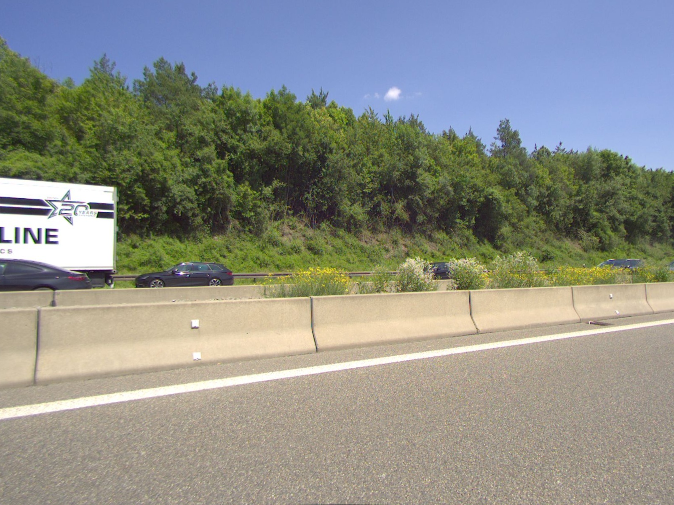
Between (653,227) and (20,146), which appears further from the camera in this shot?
(653,227)

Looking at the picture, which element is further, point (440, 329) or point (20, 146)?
point (20, 146)

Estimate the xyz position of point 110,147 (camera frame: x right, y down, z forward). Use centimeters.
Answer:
(-1560, -695, 2904)

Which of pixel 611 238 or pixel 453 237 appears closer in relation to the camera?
pixel 453 237

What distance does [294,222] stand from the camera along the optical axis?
127 feet

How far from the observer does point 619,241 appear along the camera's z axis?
62.8 m

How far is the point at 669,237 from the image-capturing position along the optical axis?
75182mm

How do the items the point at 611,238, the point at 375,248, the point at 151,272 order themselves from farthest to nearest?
1. the point at 611,238
2. the point at 375,248
3. the point at 151,272

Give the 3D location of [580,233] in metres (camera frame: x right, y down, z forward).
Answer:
(34.56, -2.62, 58.11)

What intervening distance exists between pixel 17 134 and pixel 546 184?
57.6 m

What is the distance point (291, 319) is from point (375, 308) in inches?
61.5

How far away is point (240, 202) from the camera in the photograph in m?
34.3

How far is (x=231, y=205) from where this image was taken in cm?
3407

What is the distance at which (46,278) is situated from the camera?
445 inches

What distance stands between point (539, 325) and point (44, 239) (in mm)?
15325

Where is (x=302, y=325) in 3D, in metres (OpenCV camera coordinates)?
(-0.53, 1.09, 6.48)

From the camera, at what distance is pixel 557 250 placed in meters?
52.6

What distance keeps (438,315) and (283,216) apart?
29775 millimetres

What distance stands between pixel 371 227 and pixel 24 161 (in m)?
28.9

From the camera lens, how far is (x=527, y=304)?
360 inches

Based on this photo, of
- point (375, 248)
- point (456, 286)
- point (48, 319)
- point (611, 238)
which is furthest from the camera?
point (611, 238)

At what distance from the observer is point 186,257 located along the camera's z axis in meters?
29.0

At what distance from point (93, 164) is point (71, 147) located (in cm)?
266
